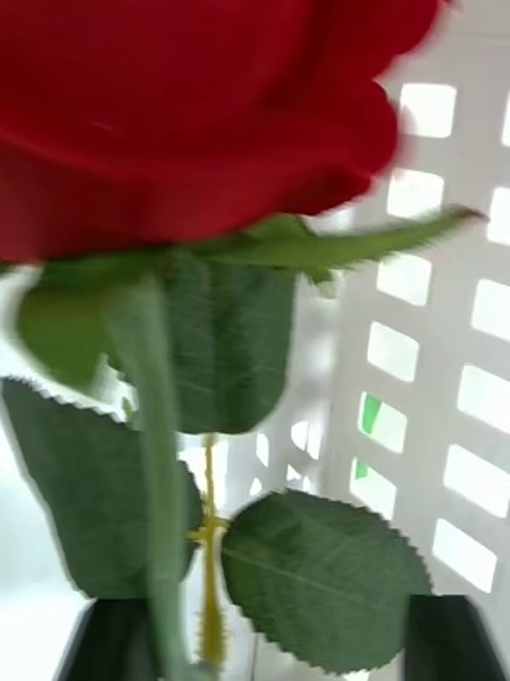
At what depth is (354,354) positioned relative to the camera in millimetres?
233

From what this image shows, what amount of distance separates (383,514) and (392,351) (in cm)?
5.8

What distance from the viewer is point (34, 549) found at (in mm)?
202

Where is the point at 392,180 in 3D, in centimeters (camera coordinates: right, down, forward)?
(4.4, -5.1, 20.9)

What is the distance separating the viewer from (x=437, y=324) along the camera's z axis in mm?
202

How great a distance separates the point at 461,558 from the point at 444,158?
12.1 cm

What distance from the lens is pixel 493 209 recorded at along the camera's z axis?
179 millimetres

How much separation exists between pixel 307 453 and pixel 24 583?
0.336 feet

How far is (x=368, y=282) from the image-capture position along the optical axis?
0.223 meters

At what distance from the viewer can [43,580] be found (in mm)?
206

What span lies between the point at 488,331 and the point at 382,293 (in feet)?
0.140

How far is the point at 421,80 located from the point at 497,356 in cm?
8.5

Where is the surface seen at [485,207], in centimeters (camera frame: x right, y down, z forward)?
(6.4, -3.7, 18.1)

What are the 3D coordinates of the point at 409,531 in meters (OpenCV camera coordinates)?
(0.051, 0.063, 0.225)

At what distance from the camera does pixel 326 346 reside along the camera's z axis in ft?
0.770

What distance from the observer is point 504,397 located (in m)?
0.186

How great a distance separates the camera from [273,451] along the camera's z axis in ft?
0.785

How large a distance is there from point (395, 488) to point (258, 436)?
4.9 centimetres
